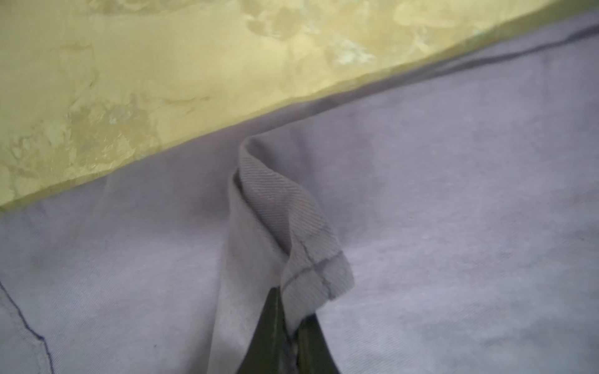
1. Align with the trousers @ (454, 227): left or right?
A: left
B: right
B
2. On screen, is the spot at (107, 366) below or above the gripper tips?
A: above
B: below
B
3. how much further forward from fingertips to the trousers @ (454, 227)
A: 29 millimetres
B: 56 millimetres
A
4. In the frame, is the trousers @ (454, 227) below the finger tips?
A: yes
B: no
B
